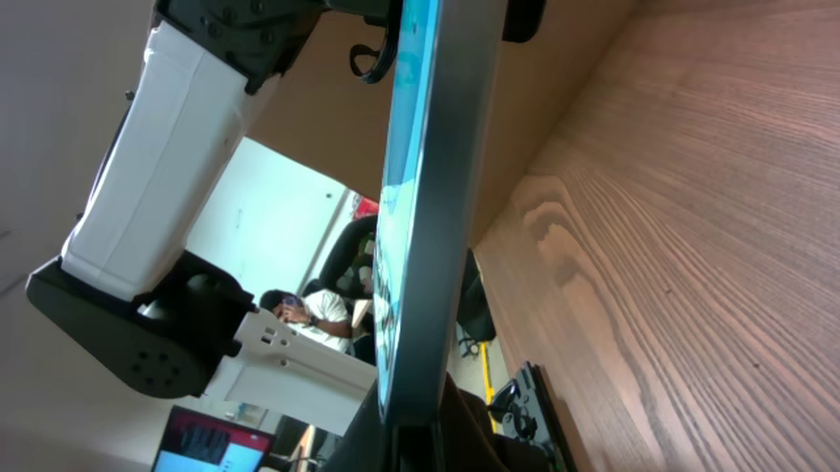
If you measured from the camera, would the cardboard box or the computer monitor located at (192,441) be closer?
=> the cardboard box
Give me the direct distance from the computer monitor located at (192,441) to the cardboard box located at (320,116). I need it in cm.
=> 125.6 cm
